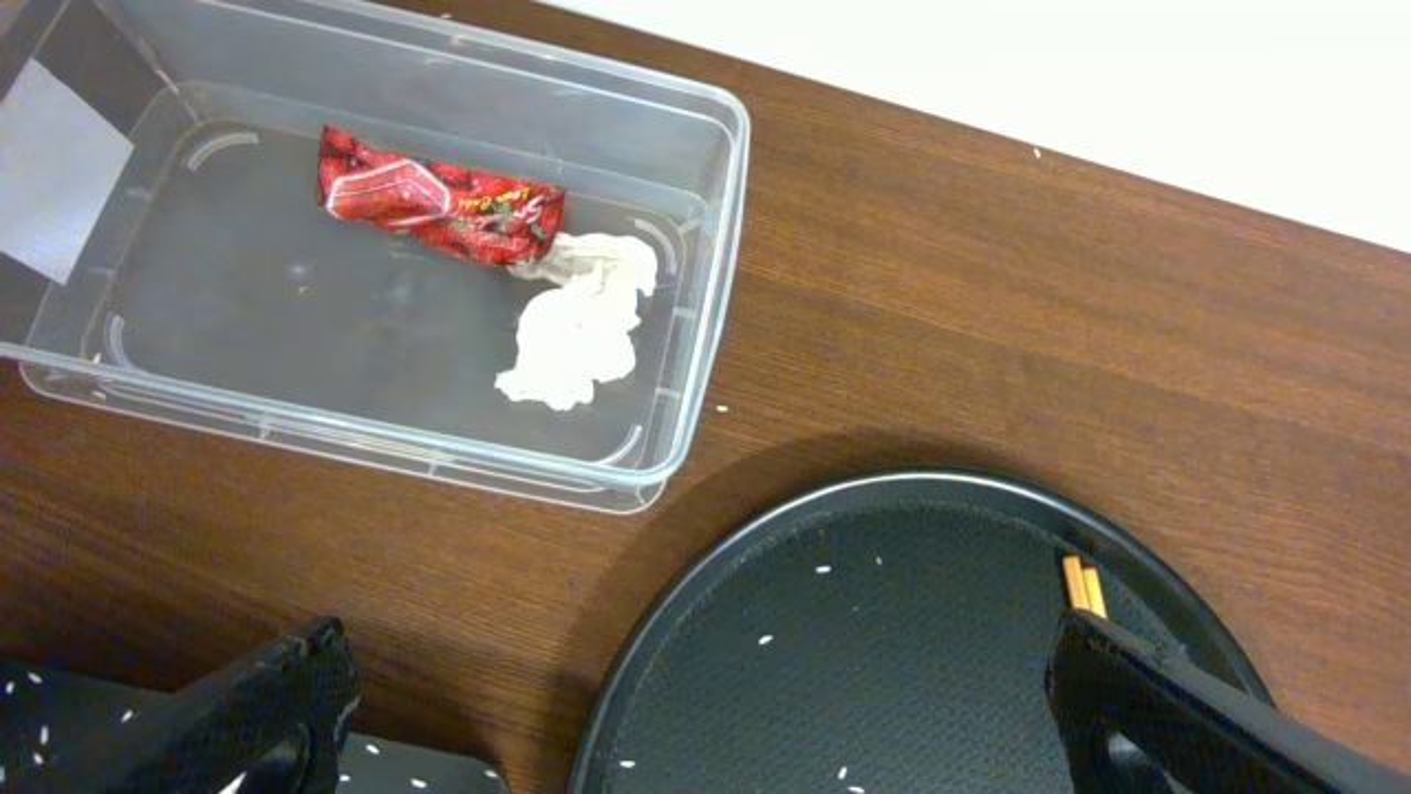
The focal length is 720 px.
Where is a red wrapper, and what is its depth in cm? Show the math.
Pixel: (488, 217)
Edge pixels: (319, 172), (554, 234)
Apparent span = √((554 − 319)² + (234 − 172)²) = 243 px
Physical span ≈ 13.2 cm
Depth = focal length × physical span / apparent span = 720 × 13.2 / 243 = 39.1 cm
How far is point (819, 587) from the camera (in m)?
0.368
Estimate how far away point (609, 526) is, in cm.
36.9
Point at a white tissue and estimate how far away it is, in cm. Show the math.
Pixel: (600, 265)
Edge pixels: (566, 408), (587, 235)
Apparent span = √((587 − 566)² + (408 − 235)²) = 174 px
Physical span ≈ 9.3 cm
Depth = focal length × physical span / apparent span = 720 × 9.3 / 174 = 38.5 cm
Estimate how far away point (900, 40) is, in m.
0.426
